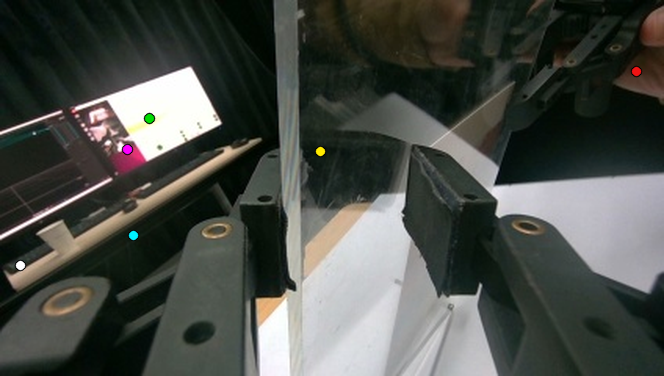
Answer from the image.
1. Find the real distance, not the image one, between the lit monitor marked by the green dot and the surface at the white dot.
80.7 cm
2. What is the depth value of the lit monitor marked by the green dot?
167.4 cm
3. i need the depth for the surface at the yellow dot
8.9 cm
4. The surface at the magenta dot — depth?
161.1 cm
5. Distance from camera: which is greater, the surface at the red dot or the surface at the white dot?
the surface at the white dot
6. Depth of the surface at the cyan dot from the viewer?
108.7 cm
